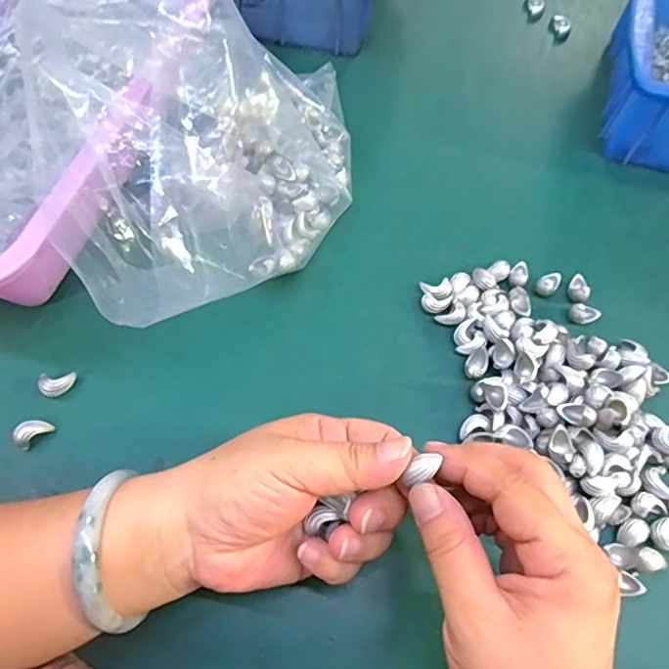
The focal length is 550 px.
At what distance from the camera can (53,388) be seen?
317mm

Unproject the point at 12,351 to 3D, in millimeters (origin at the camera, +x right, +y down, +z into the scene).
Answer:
(-196, 10, 334)

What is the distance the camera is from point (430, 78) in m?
0.456

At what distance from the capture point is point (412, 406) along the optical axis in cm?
33.0

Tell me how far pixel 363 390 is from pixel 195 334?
111mm

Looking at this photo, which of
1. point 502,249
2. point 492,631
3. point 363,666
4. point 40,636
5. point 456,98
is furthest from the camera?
point 456,98

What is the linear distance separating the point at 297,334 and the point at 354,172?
0.134 m

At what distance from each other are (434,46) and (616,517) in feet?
1.300

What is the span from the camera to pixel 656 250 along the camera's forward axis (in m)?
0.388

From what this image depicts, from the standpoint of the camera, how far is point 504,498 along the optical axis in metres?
0.211

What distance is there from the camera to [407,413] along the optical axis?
32.8cm

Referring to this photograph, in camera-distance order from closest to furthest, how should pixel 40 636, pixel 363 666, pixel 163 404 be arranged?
1. pixel 40 636
2. pixel 363 666
3. pixel 163 404

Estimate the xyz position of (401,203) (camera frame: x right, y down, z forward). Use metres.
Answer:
(0.048, -0.094, 0.396)

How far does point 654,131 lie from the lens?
1.256 feet

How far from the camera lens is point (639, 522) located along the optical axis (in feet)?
0.970

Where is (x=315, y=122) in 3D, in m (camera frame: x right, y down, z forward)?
(-0.014, -0.155, 0.402)

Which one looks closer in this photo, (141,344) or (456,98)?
(141,344)

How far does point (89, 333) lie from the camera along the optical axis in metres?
0.341

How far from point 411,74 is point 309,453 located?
1.177 ft

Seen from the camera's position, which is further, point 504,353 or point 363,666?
point 504,353

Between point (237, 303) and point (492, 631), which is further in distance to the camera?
point (237, 303)

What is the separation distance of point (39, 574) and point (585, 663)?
8.18 inches

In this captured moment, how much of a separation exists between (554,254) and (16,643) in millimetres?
370
